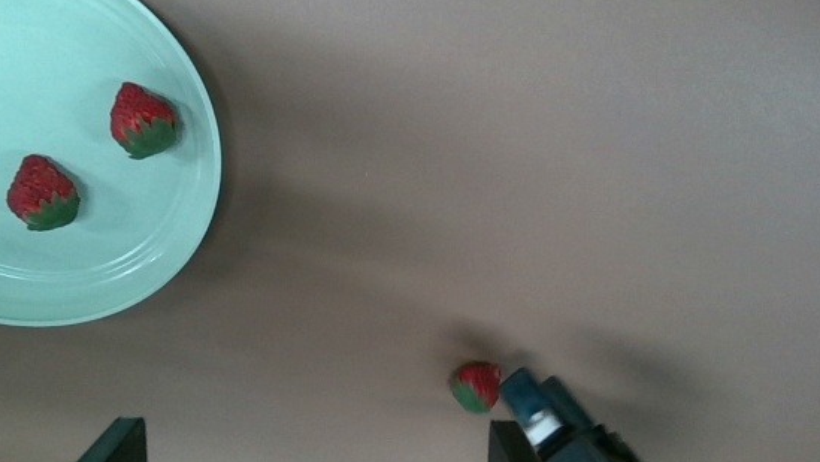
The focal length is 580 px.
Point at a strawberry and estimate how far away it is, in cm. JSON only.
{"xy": [44, 198], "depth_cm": 28.7}
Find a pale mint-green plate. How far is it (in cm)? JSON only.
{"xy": [8, 45], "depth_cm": 28.2}
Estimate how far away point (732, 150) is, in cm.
37.3
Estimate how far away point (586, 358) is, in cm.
42.3
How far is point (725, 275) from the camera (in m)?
0.413
